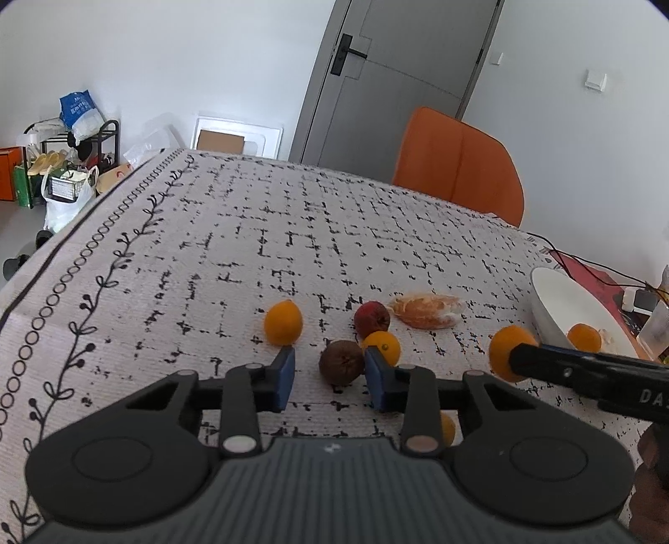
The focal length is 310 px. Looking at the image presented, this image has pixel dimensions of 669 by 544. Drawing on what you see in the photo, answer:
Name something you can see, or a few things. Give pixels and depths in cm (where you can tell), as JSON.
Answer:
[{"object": "held orange", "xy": [504, 352]}, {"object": "orange chair", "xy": [458, 163], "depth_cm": 63.8}, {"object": "red fruit", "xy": [371, 316], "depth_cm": 18.9}, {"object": "brown fruit", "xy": [341, 367], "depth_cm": 15.0}, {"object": "rack", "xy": [107, 132], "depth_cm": 122.4}, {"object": "bowl", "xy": [556, 301], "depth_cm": 30.0}]

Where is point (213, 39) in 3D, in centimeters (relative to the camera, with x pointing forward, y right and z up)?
(111.8, -59.4, 119.3)

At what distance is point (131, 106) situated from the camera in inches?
49.36

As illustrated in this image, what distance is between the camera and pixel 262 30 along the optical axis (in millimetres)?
1119

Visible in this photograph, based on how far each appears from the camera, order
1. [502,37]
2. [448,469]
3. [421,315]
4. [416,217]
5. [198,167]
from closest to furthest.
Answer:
[448,469] < [421,315] < [198,167] < [416,217] < [502,37]

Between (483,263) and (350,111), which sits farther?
(350,111)

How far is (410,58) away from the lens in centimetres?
123.6

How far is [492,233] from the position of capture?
43.0 cm

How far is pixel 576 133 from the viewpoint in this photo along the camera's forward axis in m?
0.717

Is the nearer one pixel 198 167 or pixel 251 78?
pixel 198 167

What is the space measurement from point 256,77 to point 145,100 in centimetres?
63.6

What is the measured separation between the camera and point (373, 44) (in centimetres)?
118.4

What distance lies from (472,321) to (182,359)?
219 millimetres

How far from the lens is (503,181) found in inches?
26.30

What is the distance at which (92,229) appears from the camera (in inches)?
7.61

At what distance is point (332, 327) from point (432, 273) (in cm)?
13.3

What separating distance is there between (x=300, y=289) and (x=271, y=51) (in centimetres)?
151.2

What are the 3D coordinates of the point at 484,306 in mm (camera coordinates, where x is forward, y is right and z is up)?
(267, 141, -24)
